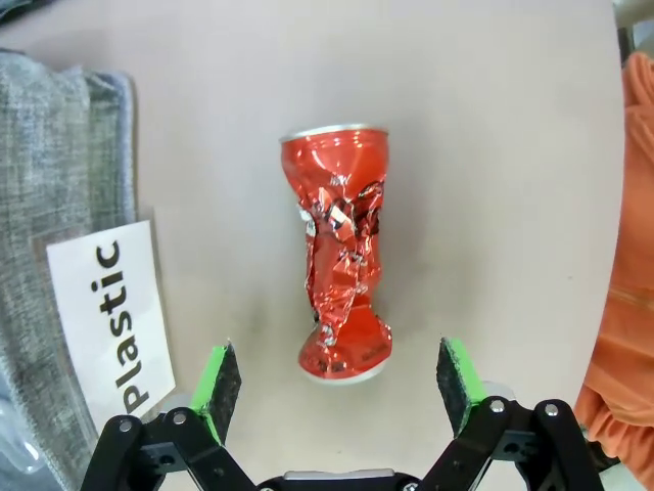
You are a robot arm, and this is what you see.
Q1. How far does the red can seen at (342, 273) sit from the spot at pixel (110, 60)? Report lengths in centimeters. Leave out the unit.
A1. 18

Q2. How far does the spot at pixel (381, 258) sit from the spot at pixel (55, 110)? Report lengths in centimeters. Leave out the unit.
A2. 18

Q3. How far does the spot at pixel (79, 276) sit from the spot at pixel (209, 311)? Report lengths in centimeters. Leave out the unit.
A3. 8

